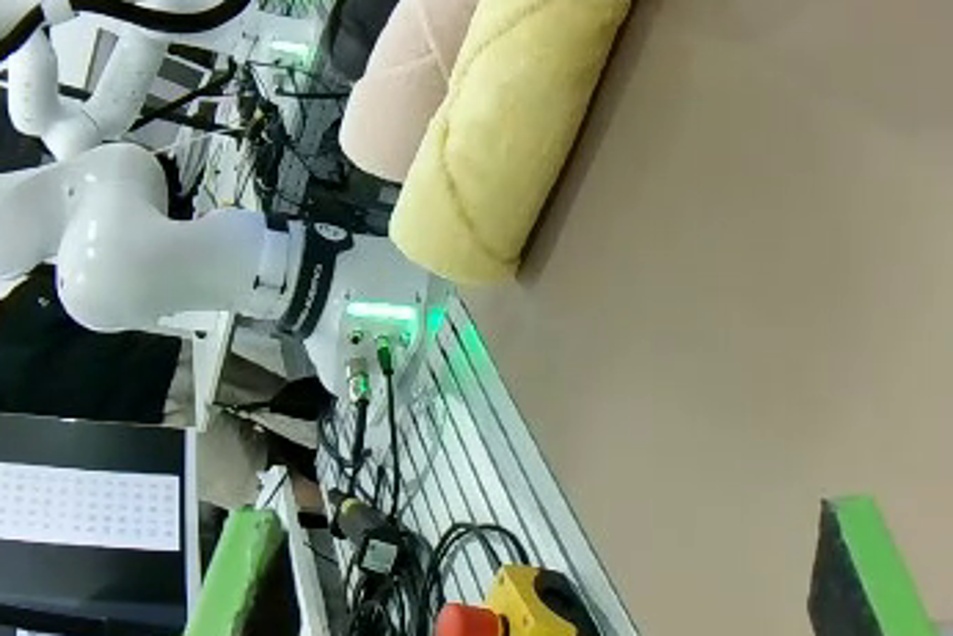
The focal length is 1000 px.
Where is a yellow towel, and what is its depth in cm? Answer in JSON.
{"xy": [554, 4], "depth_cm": 50.5}
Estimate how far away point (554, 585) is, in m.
0.719
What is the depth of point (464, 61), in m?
0.546
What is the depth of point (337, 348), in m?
1.068
